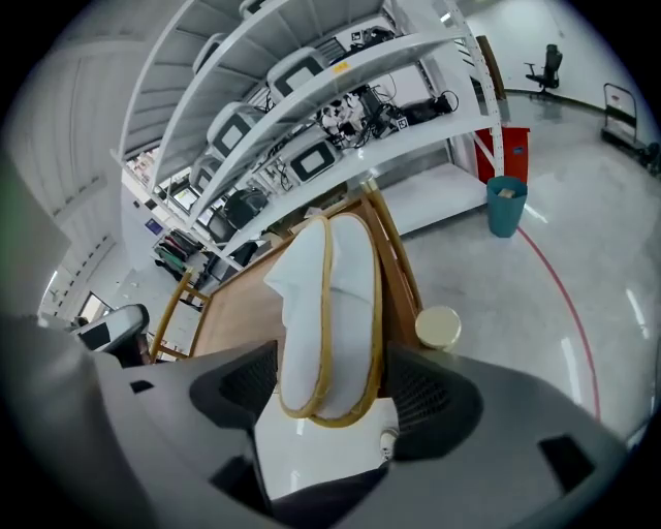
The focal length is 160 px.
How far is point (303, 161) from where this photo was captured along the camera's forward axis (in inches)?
30.78

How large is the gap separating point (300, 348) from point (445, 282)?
0.896m

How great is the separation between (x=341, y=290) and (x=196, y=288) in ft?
14.690

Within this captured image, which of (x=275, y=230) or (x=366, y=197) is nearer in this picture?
(x=366, y=197)

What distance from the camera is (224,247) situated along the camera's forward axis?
3.957 feet

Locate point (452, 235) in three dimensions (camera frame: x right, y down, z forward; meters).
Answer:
(0.787, -0.210, 0.828)

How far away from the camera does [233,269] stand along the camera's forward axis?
1556 millimetres

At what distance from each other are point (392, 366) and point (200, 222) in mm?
5850

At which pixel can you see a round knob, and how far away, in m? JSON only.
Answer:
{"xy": [439, 328], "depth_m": 0.076}

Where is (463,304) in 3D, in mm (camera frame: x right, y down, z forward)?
(667, 180, 625)

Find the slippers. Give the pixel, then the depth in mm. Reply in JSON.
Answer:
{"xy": [325, 311], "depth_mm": 129}

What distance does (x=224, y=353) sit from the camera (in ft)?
0.201

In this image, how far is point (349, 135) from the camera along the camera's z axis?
3586 millimetres

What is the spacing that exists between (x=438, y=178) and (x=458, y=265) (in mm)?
702

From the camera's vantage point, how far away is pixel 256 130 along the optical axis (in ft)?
1.677

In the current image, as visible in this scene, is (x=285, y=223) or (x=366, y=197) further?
(x=285, y=223)

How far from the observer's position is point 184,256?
2.892 m

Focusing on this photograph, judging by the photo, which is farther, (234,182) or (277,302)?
(234,182)

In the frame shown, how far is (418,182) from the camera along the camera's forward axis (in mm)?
1039
